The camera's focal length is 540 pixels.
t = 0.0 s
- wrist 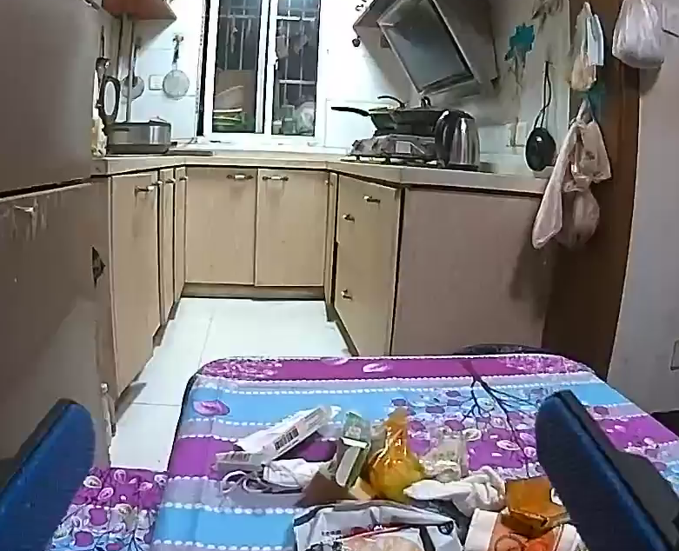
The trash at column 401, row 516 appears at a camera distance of 0.36 m.
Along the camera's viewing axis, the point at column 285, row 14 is 3.13 m out.
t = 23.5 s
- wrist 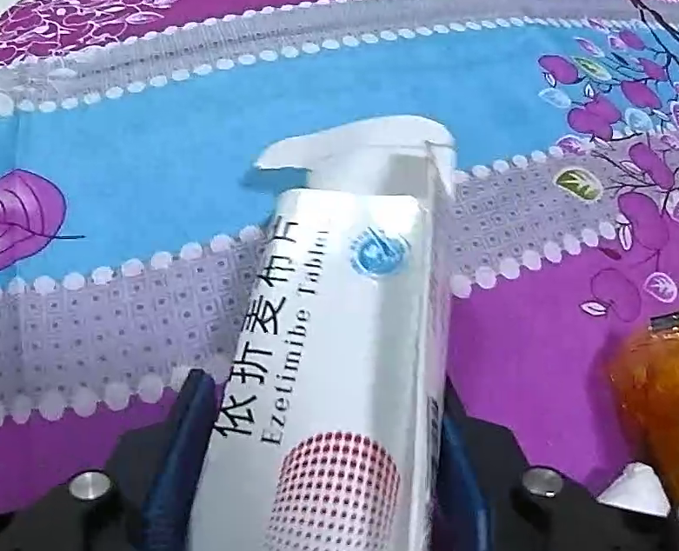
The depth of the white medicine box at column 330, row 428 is 0.09 m.
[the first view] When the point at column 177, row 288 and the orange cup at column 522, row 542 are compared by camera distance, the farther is the point at column 177, row 288.
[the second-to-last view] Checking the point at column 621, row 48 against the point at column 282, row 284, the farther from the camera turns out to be the point at column 282, row 284.
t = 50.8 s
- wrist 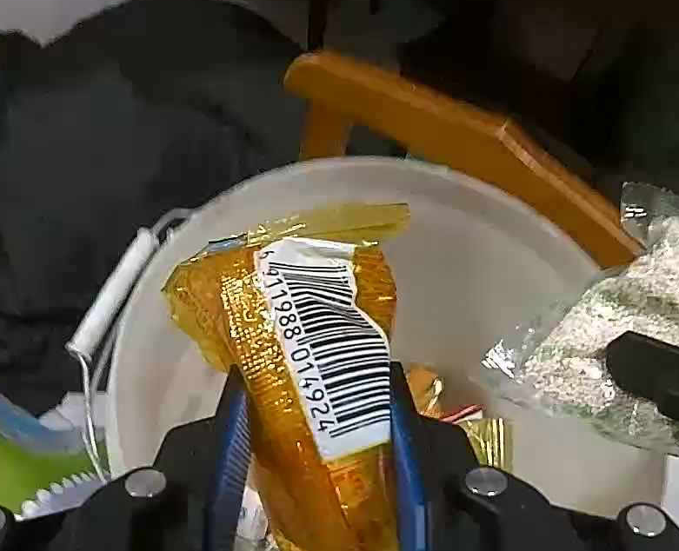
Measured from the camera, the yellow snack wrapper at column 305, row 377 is 0.11 m away.
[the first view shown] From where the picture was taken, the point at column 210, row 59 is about 3.11 m away.
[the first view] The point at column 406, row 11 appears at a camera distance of 2.20 m.
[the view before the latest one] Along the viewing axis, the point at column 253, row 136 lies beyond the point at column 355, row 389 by 0.07 m.
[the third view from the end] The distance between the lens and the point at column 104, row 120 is 2.51 m.
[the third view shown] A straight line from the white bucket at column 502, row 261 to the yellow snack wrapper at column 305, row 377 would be 0.20 m long.
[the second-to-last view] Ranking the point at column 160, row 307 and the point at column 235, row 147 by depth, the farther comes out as the point at column 235, row 147.
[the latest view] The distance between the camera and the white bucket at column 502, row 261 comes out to 0.29 m.
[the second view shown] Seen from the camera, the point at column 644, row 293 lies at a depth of 0.15 m.
